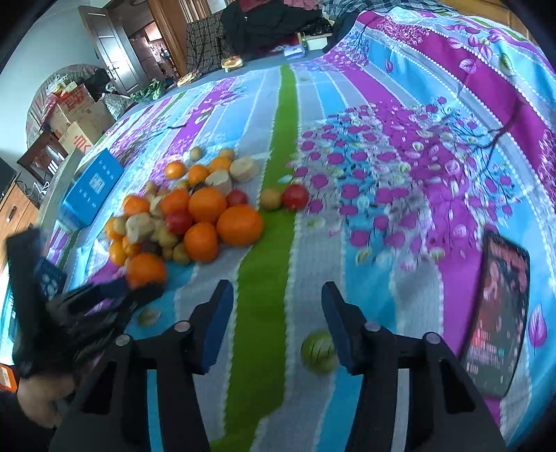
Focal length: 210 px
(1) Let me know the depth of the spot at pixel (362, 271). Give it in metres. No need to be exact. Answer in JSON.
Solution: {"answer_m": 0.16}
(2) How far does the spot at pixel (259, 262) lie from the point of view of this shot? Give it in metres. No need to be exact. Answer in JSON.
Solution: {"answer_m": 0.19}
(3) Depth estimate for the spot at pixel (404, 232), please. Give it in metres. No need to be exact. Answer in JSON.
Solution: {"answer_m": 0.16}
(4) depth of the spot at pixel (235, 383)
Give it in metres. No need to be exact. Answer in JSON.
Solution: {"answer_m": 0.14}
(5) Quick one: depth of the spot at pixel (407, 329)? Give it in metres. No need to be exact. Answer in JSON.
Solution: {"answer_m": 0.12}
